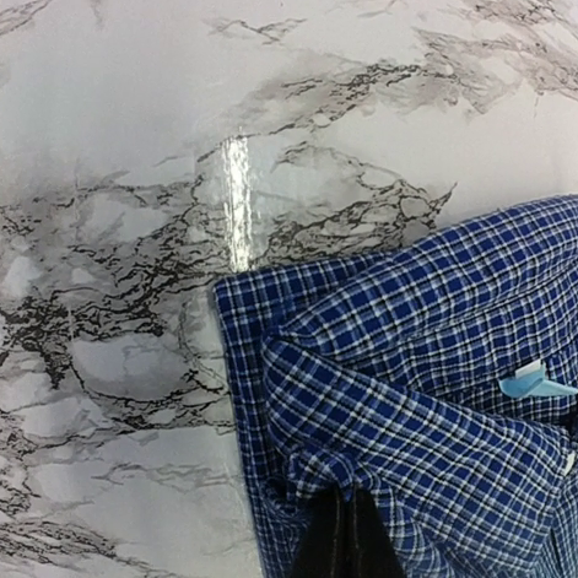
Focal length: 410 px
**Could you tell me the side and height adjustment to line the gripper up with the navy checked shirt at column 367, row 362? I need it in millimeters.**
6 mm to the right; 18 mm up

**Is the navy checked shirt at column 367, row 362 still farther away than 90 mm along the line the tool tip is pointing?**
no

